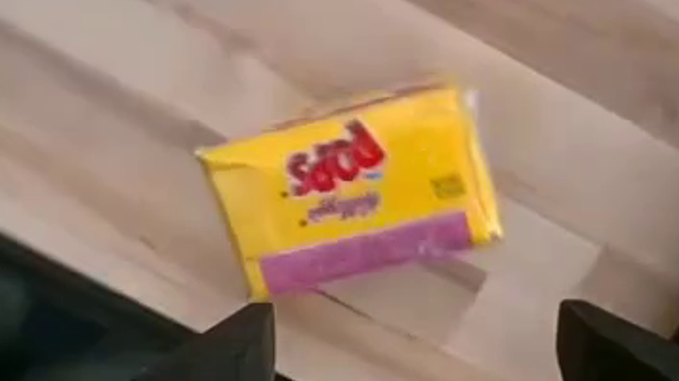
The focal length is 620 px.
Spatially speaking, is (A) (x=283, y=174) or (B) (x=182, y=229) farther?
(B) (x=182, y=229)

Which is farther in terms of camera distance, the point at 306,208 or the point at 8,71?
the point at 8,71

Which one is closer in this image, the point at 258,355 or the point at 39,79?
the point at 258,355

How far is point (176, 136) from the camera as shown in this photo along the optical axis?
0.289m

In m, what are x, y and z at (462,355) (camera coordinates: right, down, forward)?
(0.060, 0.080, 0.294)

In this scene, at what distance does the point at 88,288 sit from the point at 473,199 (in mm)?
230

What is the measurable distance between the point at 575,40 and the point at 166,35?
17.5 centimetres

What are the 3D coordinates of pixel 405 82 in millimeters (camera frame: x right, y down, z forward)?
(29, -46, 269)

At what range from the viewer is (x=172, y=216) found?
299 mm

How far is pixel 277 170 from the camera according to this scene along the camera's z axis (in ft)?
0.520

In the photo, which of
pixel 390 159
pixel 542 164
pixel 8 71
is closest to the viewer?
pixel 390 159

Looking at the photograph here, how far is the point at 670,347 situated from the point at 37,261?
30.4cm

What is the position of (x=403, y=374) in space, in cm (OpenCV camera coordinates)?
(3.2, 9.1, 30.1)

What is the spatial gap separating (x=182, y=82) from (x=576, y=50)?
0.171 metres

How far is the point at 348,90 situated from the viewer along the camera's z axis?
274 millimetres

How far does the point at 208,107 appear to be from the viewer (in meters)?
0.284

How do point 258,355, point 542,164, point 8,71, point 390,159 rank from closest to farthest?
point 258,355 < point 390,159 < point 542,164 < point 8,71

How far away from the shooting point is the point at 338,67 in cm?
27.2

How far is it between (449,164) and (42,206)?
0.230 metres

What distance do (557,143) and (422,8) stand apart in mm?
82

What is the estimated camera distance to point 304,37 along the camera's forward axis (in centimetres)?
27.1

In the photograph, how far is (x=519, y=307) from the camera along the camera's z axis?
0.285 meters

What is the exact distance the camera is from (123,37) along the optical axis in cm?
28.2
